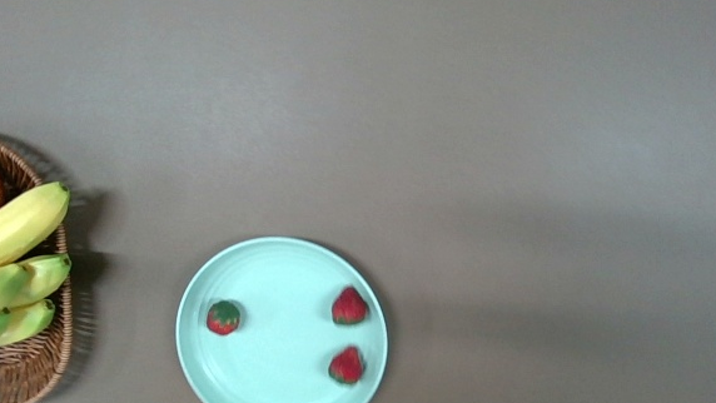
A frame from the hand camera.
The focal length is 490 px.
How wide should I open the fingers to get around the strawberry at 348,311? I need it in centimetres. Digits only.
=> 3.3
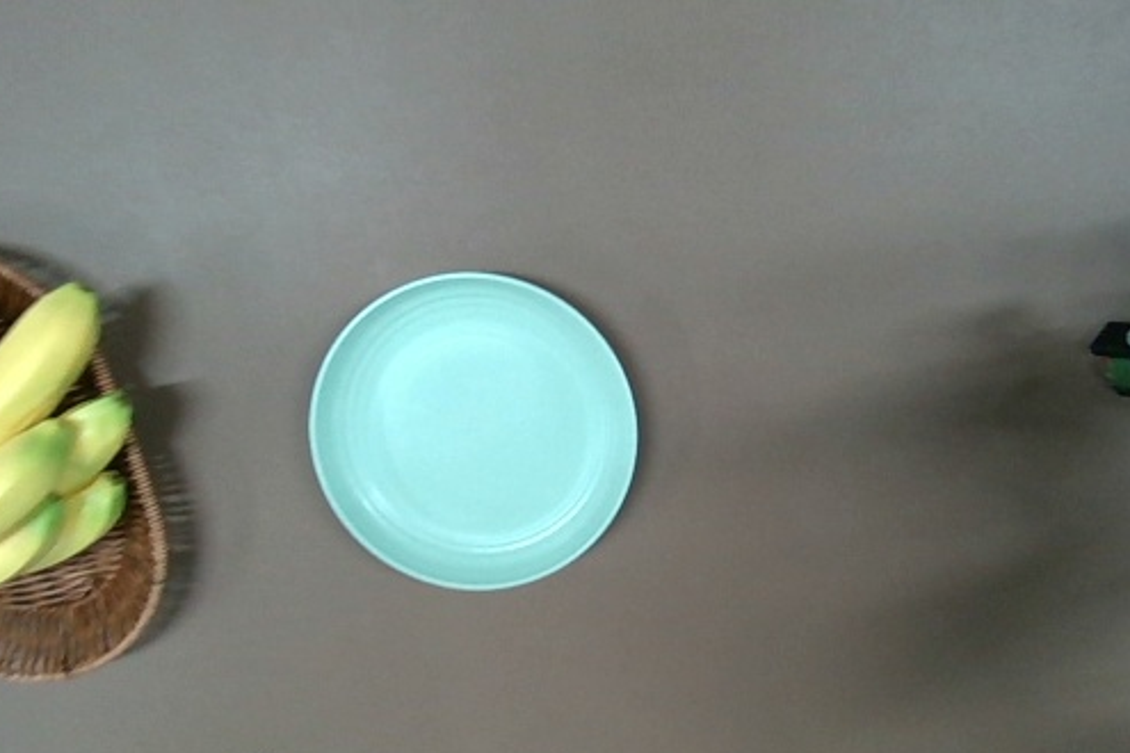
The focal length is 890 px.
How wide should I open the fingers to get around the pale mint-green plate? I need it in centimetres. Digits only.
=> 19.7
